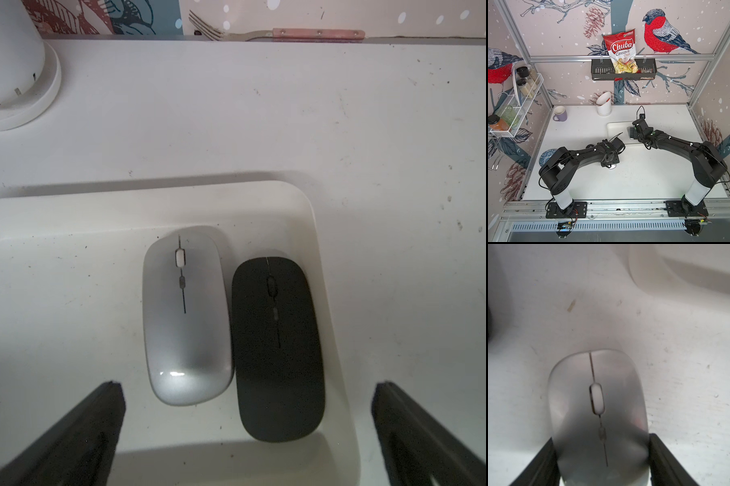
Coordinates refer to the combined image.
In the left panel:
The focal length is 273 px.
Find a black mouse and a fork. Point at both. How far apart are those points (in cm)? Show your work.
Black mouse: at (275, 349), depth ≈ 17.7 cm
Fork: at (275, 34), depth ≈ 34.6 cm
Difference across the image ≈ 31.1 cm
Depth difference = 34.6 − 17.7 = 16.9 cm
Total distance = √(difference across the image² + depth difference²) = √(31.1² + 16.9²) = 35.4 cm
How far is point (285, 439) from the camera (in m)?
0.168
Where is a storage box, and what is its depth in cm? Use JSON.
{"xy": [117, 199], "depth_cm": 20.3}
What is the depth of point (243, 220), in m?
0.232
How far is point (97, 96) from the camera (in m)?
0.281
